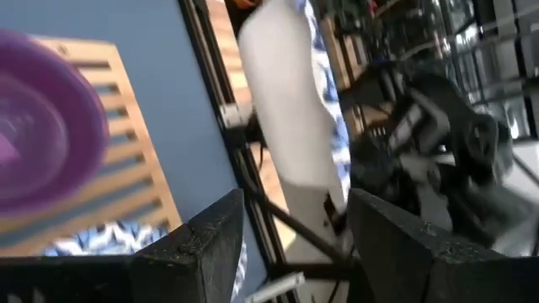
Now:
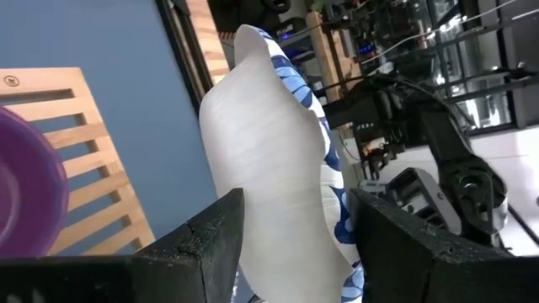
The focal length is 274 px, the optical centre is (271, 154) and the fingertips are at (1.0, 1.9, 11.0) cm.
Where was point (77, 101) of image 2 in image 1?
[113, 73]
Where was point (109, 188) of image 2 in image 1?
[136, 151]
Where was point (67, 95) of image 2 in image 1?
[105, 68]
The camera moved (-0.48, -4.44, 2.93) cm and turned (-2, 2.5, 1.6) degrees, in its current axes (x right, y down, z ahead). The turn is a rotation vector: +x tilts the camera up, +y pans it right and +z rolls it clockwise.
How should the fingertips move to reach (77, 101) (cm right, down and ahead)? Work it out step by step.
In image 1: (113, 73)
Lens distortion: small
With the camera's turn undone = (113, 73) rotated by (2, -2.5, -1.6) degrees = (92, 65)
Parallax in y = 65 - 101 = -36 px
Pixels from centre = 65 - 154 = -89 px
Depth = (focal length × move down - pixels from centre × move ahead) / parallax = (274 × (-4.44) - (-89) × 2.93) / (-36) = (-1216.56 - (-260.77)) / (-36) = -955.79 / (-36) = 26.5 cm
Right of the camera ≈ -19.0 cm
Down from the camera ≈ -5.3 cm
Offset = (right, down, depth) - fingertips = (-19.0, -5.3, 26.5) - (1.0, 1.9, 11.0) = (-20.0, -7.2, 15.5) cm
Would the fingertips close on that exact spot? no
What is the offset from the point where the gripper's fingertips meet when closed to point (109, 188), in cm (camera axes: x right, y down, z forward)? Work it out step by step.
In image 1: (136, 151)
Lens distortion: small
With the camera's turn undone = (136, 151) rotated by (2, -2.5, -1.6) degrees = (121, 145)
Parallax in y = 145 - 188 = -43 px
Pixels from centre = 145 - 154 = -9 px
Depth = (focal length × move down - pixels from centre × move ahead) / parallax = (274 × (-4.44) - (-9) × 2.93) / (-43) = (-1216.56 - (-26.37)) / (-43) = -1190.19 / (-43) = 27.7 cm
Right of the camera ≈ -16.6 cm
Down from the camera ≈ 3.5 cm
Offset = (right, down, depth) - fingertips = (-16.6, 3.5, 27.7) - (1.0, 1.9, 11.0) = (-17.6, 1.6, 16.7) cm
Would the fingertips close on that exact spot? no
